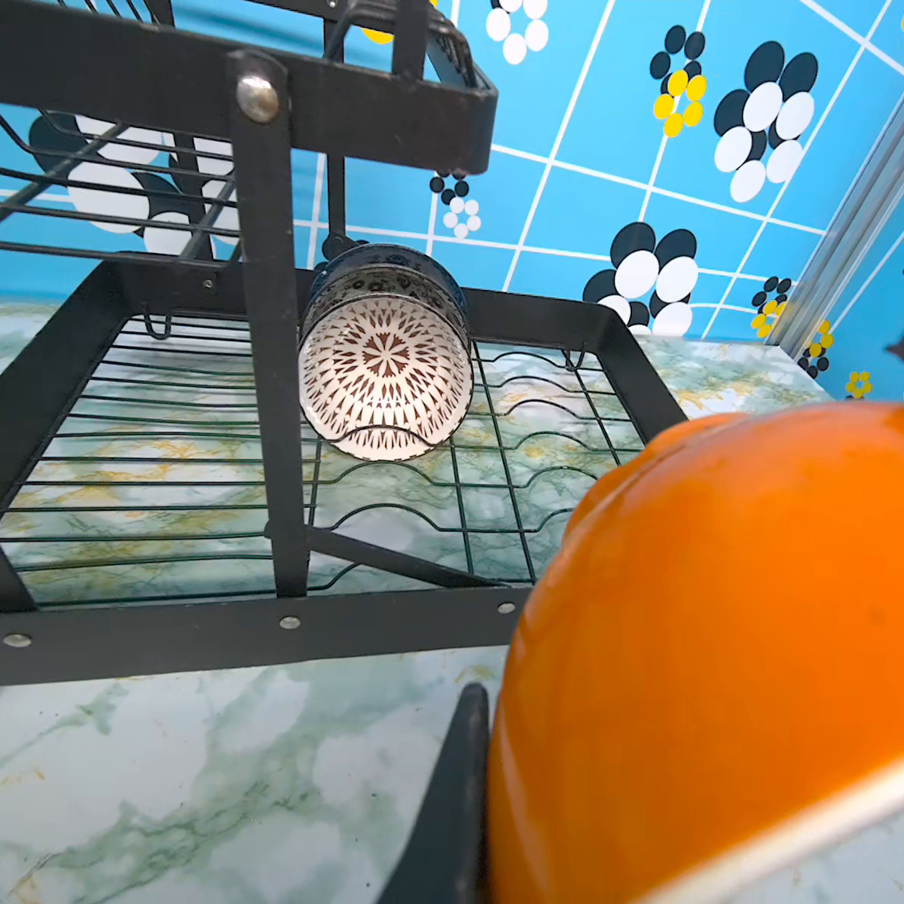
<question>camera to the dish rack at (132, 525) distance pls
In millimetres, please.</question>
<answer>296 mm</answer>
<question>Where does the dish rack sit laterally compared with the fingertips (millimetres)?</question>
<answer>216 mm left</answer>
